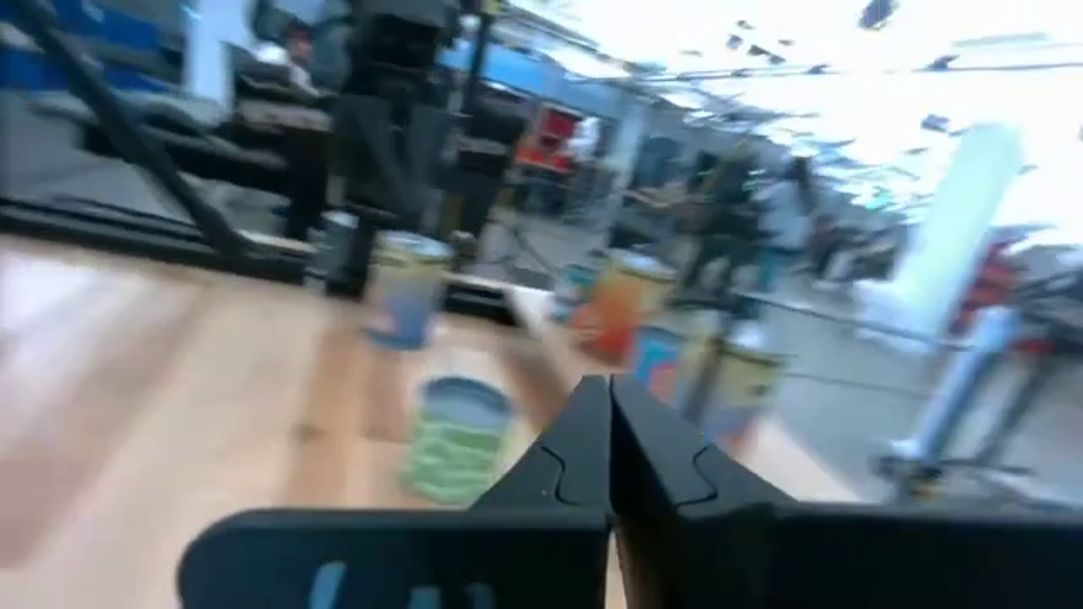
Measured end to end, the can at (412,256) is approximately 112 millimetres.
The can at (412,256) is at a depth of 508 millimetres.
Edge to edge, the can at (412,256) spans 67 millimetres.
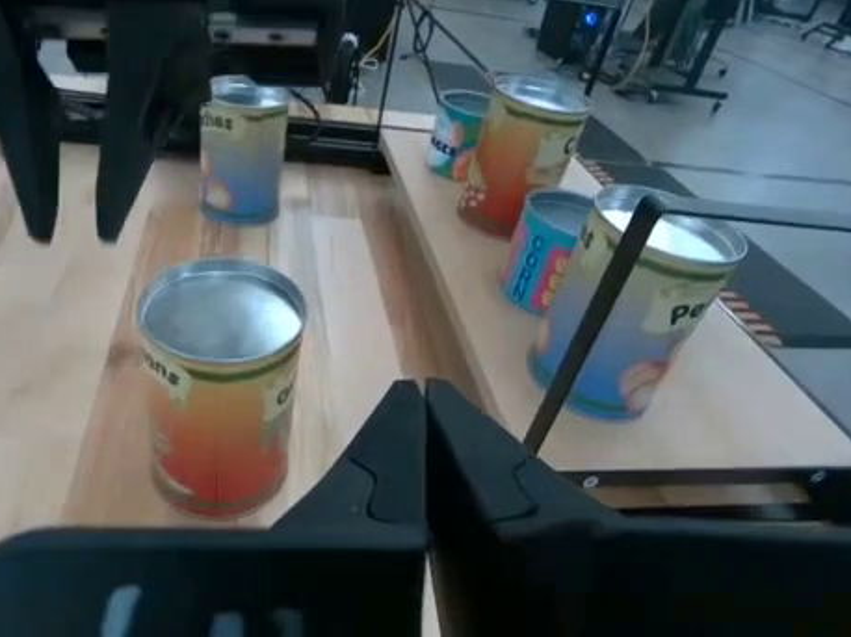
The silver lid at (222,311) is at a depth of 242 millimetres.
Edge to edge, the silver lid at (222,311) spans 65 millimetres.
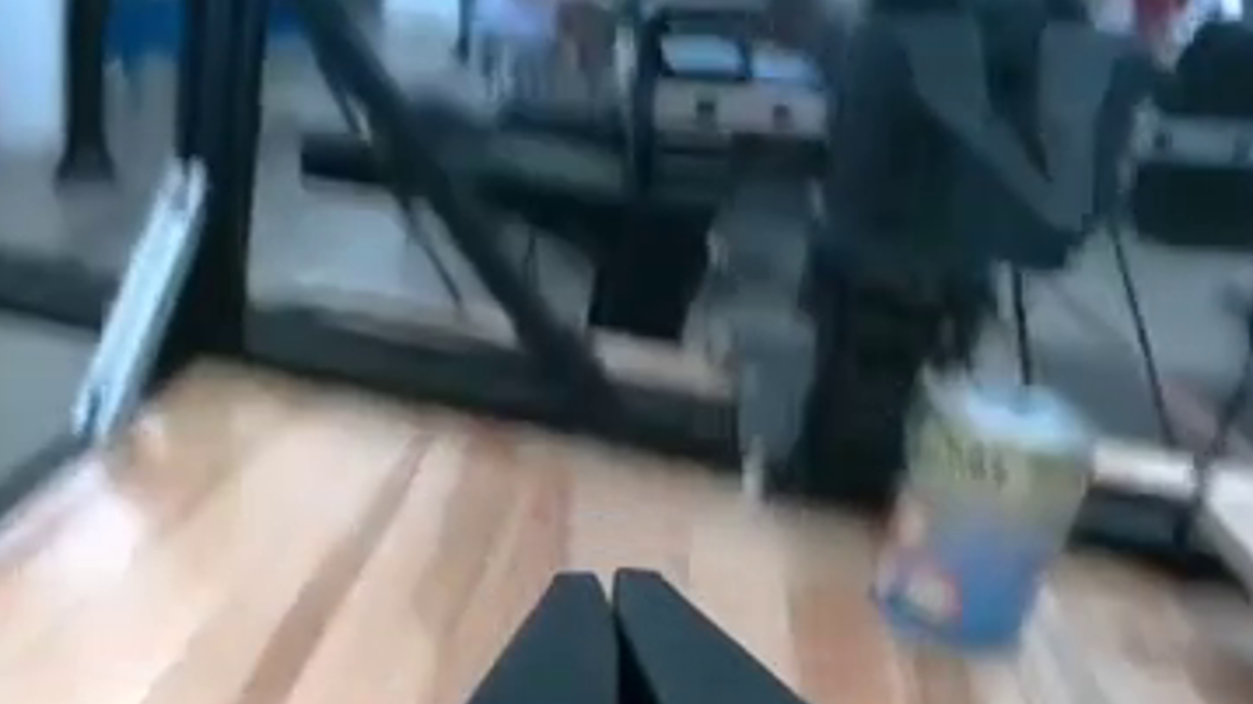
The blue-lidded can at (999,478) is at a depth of 453 millimetres.
